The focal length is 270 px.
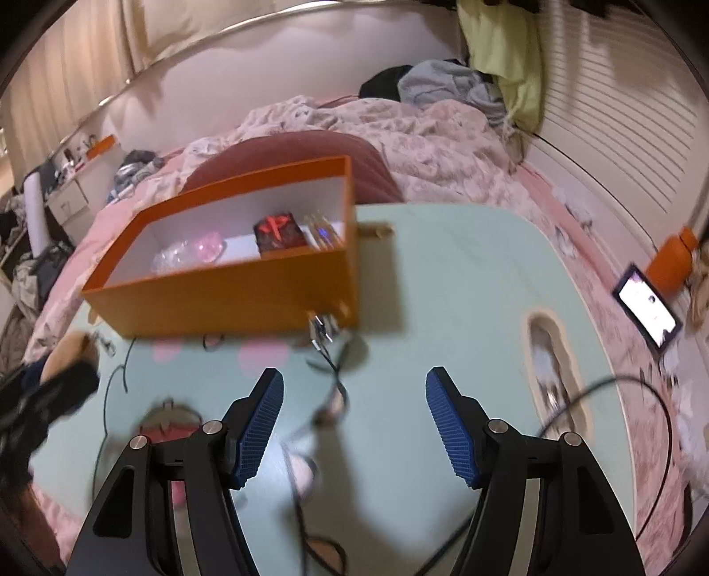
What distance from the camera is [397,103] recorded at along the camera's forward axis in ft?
2.630

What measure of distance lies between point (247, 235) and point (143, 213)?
13.1 cm

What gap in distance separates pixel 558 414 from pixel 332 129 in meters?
0.853

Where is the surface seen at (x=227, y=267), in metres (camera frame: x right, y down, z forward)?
(-0.066, -0.017, 0.130)

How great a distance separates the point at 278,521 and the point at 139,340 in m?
0.199

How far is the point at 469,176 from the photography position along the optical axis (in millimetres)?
444

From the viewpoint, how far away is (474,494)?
101 millimetres

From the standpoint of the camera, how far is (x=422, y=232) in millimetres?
233

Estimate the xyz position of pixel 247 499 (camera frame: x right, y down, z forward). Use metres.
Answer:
(-0.057, 0.107, 0.110)

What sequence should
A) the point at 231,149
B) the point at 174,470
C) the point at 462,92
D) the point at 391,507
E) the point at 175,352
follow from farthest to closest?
the point at 462,92 > the point at 231,149 > the point at 175,352 > the point at 391,507 > the point at 174,470

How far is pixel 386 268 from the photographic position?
210 mm

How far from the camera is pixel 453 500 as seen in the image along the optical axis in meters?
0.101

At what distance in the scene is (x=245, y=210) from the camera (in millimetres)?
237

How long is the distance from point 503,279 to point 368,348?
0.117 meters

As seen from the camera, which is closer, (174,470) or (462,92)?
(174,470)

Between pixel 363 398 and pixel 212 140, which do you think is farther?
pixel 212 140

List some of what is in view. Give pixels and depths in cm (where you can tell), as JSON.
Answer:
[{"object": "black cable", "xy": [622, 379]}, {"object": "plush", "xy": [75, 354]}, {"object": "phone", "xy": [647, 305]}, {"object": "box", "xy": [230, 297], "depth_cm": 14.7}]

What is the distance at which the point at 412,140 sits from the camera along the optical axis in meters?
0.506
